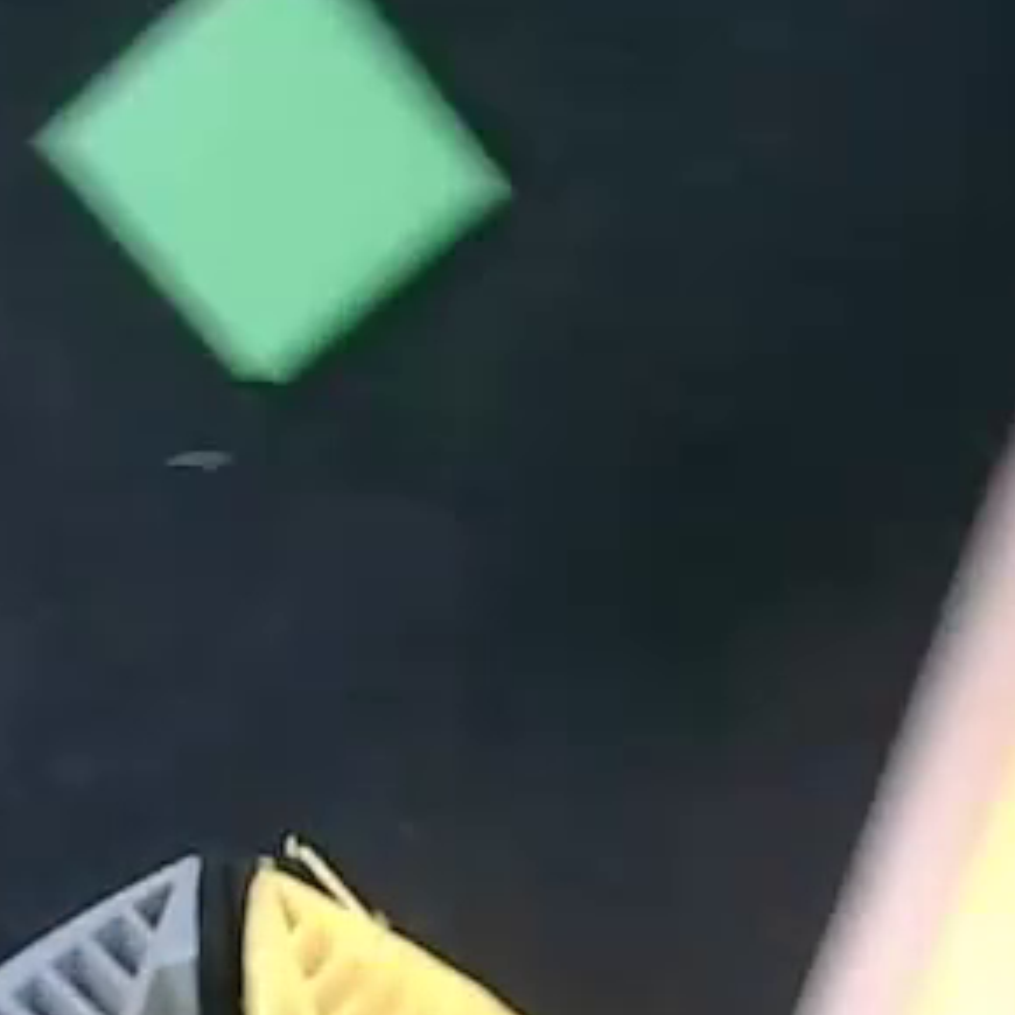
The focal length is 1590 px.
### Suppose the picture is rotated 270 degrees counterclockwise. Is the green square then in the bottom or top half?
top

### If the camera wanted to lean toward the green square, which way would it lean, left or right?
left

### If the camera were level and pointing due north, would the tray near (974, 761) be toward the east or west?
east

